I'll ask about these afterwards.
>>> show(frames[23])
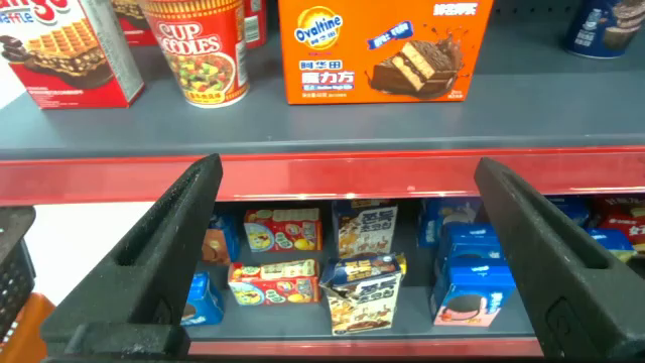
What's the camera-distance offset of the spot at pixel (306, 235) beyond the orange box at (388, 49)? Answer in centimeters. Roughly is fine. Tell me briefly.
Roughly 33 cm.

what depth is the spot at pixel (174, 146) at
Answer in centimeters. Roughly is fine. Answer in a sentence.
The camera is 28 cm from the spot at pixel (174, 146).

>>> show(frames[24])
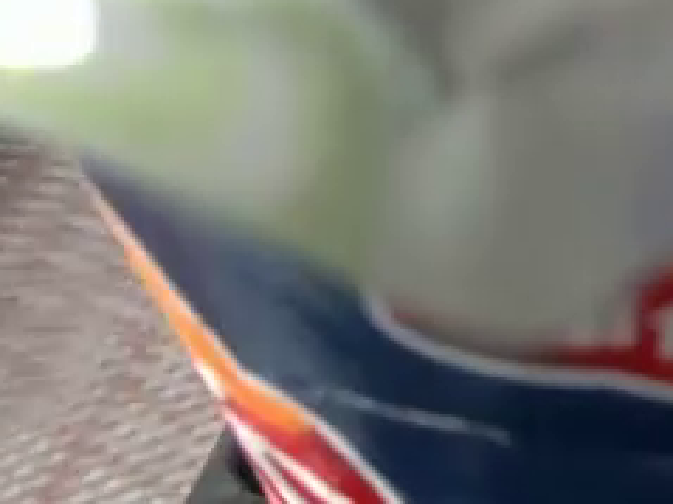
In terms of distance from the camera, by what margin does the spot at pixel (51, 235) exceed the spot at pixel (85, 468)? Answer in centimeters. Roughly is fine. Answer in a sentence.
Depth difference is 7 cm.

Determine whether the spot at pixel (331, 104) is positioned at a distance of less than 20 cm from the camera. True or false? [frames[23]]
false

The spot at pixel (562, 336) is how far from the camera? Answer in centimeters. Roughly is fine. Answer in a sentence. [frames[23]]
The depth is 8 cm.

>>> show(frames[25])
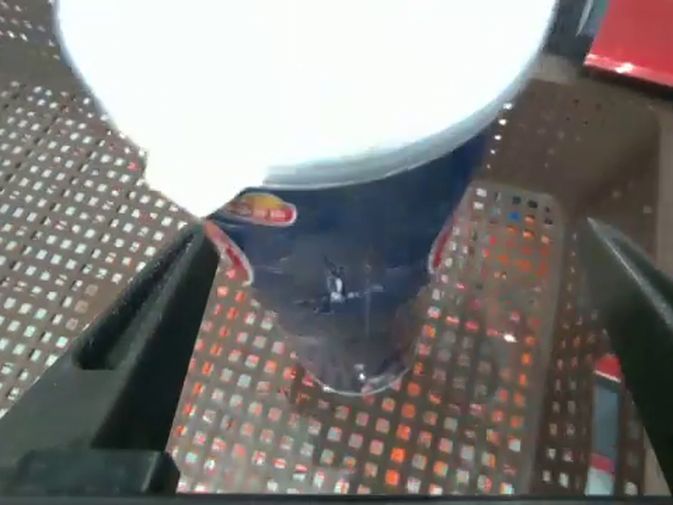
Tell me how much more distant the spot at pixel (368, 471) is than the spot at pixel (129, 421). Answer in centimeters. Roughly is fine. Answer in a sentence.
The spot at pixel (368, 471) sits 15 cm further back.

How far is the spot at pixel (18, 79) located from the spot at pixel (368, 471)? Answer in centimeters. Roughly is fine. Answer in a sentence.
It's about 37 cm.

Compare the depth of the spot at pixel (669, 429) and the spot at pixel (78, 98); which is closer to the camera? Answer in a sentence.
That would be the spot at pixel (669, 429).

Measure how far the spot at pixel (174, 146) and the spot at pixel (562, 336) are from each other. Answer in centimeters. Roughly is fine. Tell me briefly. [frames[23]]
~28 cm

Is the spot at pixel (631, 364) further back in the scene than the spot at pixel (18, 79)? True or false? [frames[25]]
false

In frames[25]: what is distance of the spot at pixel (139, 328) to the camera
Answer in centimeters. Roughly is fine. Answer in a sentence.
The spot at pixel (139, 328) sits about 9 cm away.

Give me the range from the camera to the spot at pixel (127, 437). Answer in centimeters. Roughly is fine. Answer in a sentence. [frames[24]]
I'd say 41 cm.

